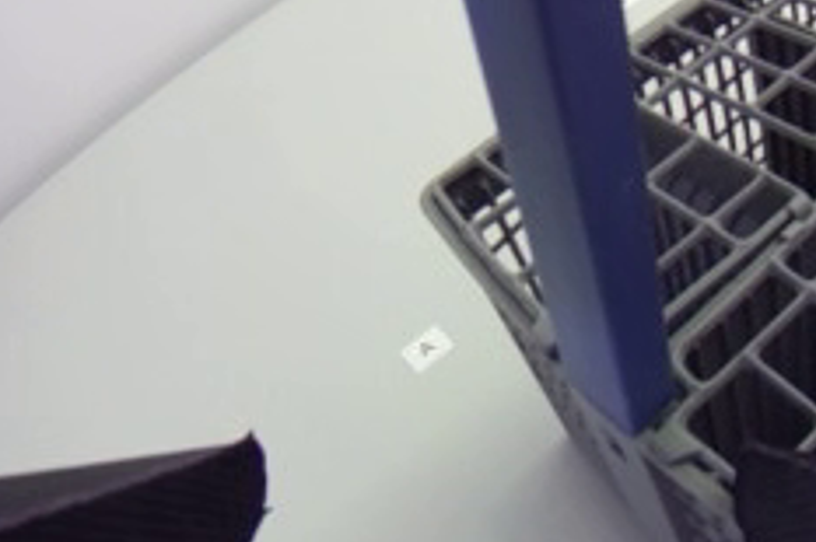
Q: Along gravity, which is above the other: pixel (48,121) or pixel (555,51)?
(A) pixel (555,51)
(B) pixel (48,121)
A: A
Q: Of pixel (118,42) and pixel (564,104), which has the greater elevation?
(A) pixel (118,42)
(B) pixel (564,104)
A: B
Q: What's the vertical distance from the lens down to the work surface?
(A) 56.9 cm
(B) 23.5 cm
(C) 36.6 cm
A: B
